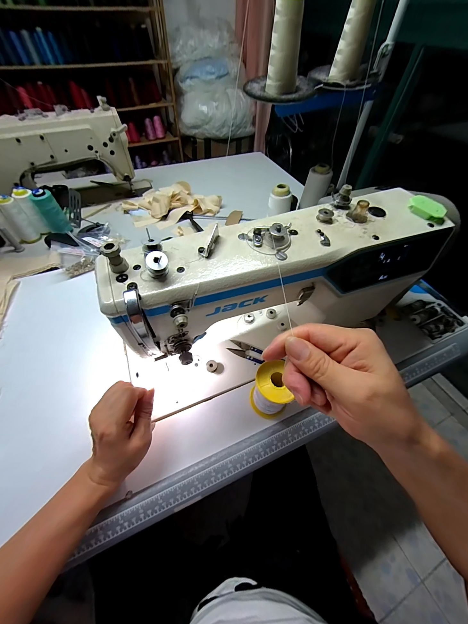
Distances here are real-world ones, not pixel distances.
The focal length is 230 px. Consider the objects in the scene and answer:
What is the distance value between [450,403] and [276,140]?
5.871 feet

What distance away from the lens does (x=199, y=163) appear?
91.2 cm

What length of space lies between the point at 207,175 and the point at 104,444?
0.992 metres

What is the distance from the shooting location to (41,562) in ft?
0.797

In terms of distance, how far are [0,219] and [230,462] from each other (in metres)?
0.759

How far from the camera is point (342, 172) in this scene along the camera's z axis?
1.965 feet

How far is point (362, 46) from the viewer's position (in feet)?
1.280

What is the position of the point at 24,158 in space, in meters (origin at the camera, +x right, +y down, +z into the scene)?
(-0.526, -0.387, 0.572)

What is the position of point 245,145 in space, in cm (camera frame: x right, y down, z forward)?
(7.3, -106.2, 145.3)

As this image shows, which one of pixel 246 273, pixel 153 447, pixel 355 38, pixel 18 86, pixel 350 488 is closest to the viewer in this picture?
pixel 246 273

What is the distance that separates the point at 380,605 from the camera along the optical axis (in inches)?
29.26

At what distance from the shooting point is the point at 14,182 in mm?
595

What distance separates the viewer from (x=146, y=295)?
0.726 ft

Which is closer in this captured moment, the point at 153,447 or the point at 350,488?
the point at 153,447

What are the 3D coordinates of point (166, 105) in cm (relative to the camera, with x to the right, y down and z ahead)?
(-39.8, -122.0, 134.3)

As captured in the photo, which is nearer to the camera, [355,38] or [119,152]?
[355,38]

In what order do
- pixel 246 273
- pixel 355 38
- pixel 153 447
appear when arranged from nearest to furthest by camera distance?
pixel 246 273 → pixel 153 447 → pixel 355 38

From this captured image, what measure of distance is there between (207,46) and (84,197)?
113.9 centimetres

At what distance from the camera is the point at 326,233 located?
0.922ft

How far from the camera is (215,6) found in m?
1.177

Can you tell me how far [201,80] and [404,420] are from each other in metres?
1.656

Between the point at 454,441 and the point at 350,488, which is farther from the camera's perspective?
the point at 454,441

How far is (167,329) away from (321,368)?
185mm
